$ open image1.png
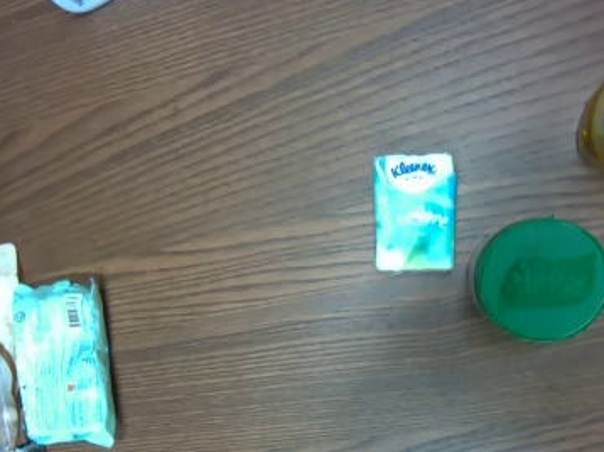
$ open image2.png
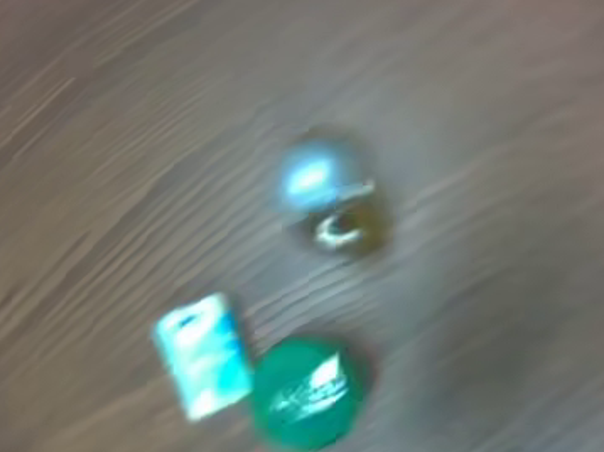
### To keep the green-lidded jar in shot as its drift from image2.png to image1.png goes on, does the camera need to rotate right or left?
right

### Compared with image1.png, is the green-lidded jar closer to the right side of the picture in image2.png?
no

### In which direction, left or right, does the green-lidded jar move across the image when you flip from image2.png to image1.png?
right

